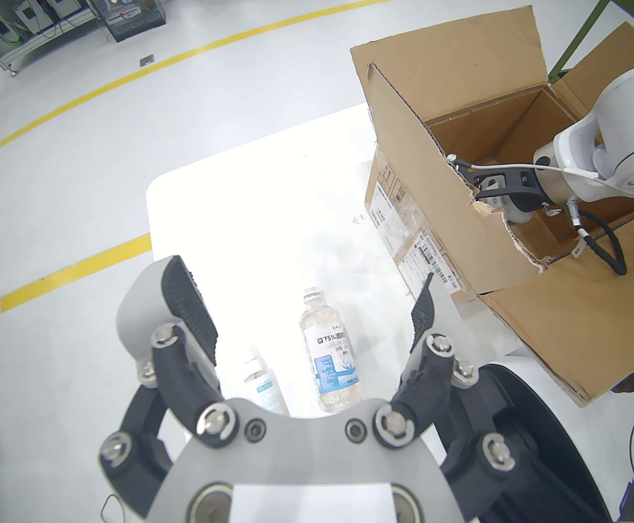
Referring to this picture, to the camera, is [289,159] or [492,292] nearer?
[492,292]

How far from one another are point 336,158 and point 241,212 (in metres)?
0.237

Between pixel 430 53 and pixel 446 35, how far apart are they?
3.9 cm

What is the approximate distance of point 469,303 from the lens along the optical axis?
397 mm

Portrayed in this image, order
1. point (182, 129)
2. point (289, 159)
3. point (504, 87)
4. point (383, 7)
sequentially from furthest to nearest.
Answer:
point (383, 7), point (182, 129), point (289, 159), point (504, 87)

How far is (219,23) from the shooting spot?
6.469 ft

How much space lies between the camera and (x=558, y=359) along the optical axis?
0.613ft

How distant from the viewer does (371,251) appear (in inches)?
17.37

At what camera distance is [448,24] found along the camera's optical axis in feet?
0.985

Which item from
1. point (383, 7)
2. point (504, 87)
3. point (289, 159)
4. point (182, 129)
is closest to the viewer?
point (504, 87)

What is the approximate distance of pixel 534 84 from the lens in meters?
0.326

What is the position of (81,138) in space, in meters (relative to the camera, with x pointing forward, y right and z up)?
(1.585, -1.640, 0.913)

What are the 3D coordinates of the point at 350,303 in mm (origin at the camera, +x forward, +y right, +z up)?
(415, 74, -68)

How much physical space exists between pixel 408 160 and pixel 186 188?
469 mm

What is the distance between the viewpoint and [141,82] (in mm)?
1745

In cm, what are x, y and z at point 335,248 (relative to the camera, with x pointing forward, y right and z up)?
(44.9, 5.1, 3.1)

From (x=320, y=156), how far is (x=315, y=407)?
0.490 metres

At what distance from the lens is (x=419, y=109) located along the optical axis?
0.316 m

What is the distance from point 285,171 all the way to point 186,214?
0.232 metres

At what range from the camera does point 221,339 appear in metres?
0.412

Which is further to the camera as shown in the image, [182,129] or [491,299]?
[182,129]

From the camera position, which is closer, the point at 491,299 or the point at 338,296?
the point at 491,299

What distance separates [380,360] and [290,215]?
0.314 m
